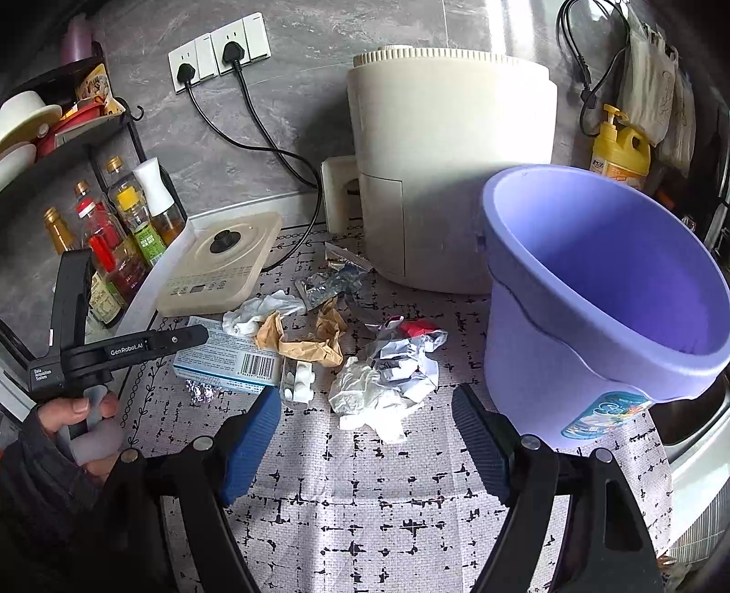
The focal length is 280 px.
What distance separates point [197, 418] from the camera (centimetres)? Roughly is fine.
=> 23
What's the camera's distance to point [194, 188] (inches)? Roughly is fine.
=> 17
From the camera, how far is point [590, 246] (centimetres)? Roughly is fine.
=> 19
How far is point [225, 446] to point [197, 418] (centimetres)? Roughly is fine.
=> 21
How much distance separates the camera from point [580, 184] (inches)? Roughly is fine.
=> 6
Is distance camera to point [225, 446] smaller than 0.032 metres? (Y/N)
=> N.
